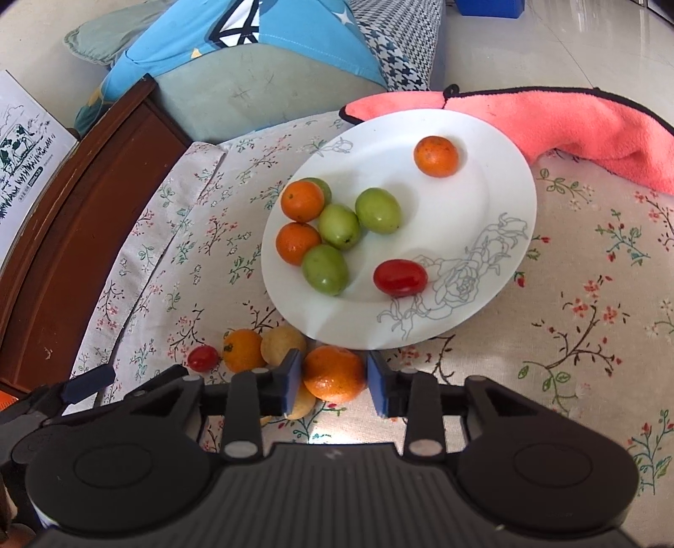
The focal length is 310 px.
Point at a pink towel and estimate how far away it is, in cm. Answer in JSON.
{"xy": [569, 122], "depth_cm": 14.4}
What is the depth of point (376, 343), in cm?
16.5
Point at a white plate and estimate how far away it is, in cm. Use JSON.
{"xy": [485, 202], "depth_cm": 17.5}
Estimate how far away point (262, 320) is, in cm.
22.5
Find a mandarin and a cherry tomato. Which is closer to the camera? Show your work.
Mandarin: at (334, 373), depth ≈ 13.5 cm
Cherry tomato: at (400, 277), depth ≈ 16.8 cm
Compare the depths: 13.5 < 16.8
Answer: mandarin
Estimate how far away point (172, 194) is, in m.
0.38
